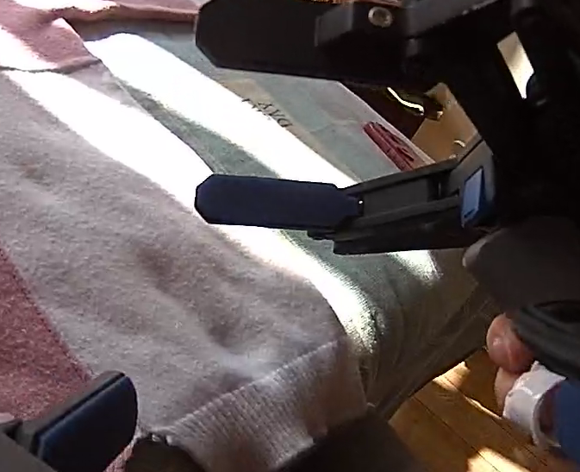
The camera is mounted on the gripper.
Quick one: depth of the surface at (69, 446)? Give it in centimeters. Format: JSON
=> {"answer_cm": 10.5}
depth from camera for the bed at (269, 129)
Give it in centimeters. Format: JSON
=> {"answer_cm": 48.0}
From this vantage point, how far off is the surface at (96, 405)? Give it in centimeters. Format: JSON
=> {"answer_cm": 11.8}
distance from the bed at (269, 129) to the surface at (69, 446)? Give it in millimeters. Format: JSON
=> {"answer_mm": 394}
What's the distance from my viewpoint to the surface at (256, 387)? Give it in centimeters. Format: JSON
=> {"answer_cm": 27.2}
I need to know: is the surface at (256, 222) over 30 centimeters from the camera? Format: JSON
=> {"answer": false}
